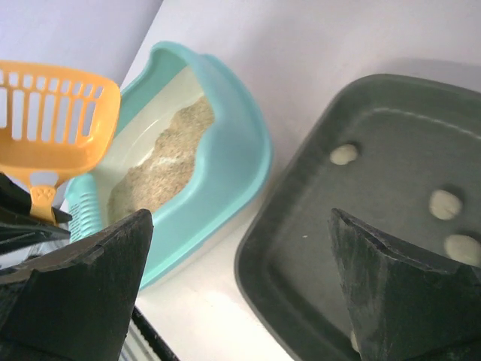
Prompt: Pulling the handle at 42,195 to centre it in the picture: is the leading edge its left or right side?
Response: right

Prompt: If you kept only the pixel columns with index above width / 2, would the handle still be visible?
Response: no

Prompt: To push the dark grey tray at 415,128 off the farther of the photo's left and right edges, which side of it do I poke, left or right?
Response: right

